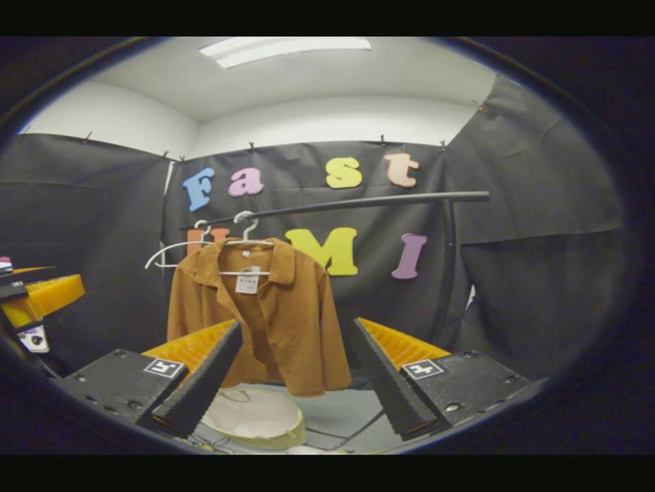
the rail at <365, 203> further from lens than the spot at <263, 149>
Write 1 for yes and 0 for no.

0

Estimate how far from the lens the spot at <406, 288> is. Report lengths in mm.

977 millimetres

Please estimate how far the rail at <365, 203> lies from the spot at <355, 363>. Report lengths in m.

0.979 metres

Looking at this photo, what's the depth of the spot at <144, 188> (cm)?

79.0 centimetres

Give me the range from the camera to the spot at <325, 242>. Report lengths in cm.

104.6 centimetres

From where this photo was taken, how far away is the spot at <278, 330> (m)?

0.470 metres

